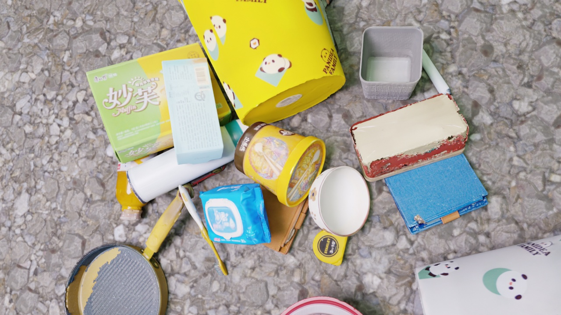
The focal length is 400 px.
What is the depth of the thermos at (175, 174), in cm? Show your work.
Edge pixels: (129, 183), (247, 127)
Actual size parallel to the image plane ~ 22.9 cm
Size in pixels = sqrt((247 - 129)**2 + (183 - 127)**2) = 131 px
Distance from the camera = focal length * actual size / size in pixels = 400 * 22.9 / 131 = 69.9 cm
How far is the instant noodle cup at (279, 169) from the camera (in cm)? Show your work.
Edge pixels: (241, 136), (315, 179)
Actual size parallel to the image plane ~ 14.0 cm
Size in pixels = sqrt((315 - 241)**2 + (179 - 136)**2) = 86 px
Distance from the camera = focal length * actual size / size in pixels = 400 * 14.0 / 86 = 65.1 cm
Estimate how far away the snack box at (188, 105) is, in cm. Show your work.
Edge pixels: (184, 59), (201, 163)
Actual size parallel to the image plane ~ 17.3 cm
Size in pixels = sqrt((201 - 184)**2 + (163 - 59)**2) = 105 px
Distance from the camera = focal length * actual size / size in pixels = 400 * 17.3 / 105 = 65.9 cm
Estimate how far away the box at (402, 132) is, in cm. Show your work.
Edge pixels: (357, 156), (465, 118)
Actual size parallel to the image plane ~ 18.3 cm
Size in pixels = sqrt((465 - 357)**2 + (156 - 118)**2) = 114 px
Distance from the camera = focal length * actual size / size in pixels = 400 * 18.3 / 114 = 64.2 cm
